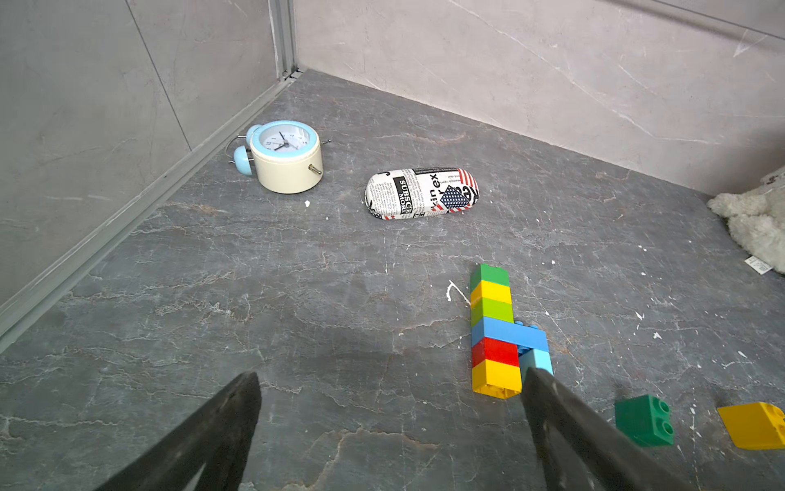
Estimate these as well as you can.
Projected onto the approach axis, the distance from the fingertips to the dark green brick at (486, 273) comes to 18 centimetres.
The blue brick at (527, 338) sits 21 centimetres from the gripper's fingertips.
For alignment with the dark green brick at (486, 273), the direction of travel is right.
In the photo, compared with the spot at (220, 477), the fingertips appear higher.
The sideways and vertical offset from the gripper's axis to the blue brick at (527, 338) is 13 centimetres right and 11 centimetres down.
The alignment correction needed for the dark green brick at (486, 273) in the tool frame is 10 centimetres right and 8 centimetres down.
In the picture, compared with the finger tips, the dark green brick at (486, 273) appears higher.
